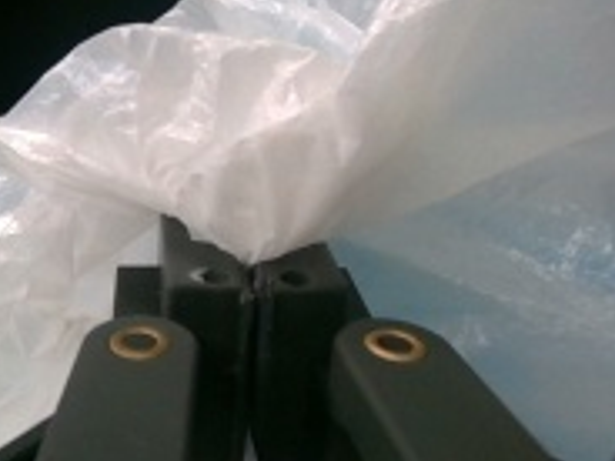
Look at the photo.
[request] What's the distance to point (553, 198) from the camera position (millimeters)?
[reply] Estimated at 152 millimeters.
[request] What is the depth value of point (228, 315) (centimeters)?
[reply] Looks like 8.5 centimeters.
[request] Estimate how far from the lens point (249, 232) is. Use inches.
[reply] 3.7 inches or so.
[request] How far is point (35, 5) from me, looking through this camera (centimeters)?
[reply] 122.7 centimeters, roughly.
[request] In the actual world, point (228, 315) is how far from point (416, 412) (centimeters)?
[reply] My estimate is 2.5 centimeters.
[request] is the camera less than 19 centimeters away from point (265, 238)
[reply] yes
